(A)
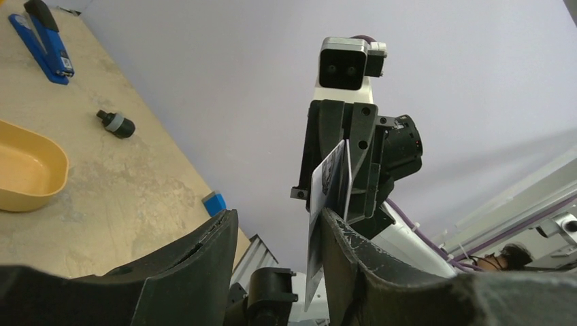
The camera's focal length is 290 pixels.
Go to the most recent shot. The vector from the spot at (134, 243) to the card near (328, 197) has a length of 0.424 meters.
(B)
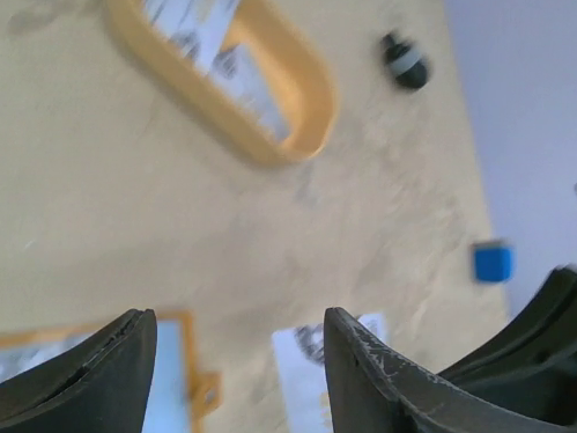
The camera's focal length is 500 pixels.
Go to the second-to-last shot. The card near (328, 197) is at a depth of 0.156 meters.
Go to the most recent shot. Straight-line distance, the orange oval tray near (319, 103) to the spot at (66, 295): 0.256 meters.
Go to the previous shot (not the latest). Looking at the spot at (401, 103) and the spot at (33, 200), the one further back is the spot at (401, 103).
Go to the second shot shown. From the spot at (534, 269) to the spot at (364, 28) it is 0.384 meters.
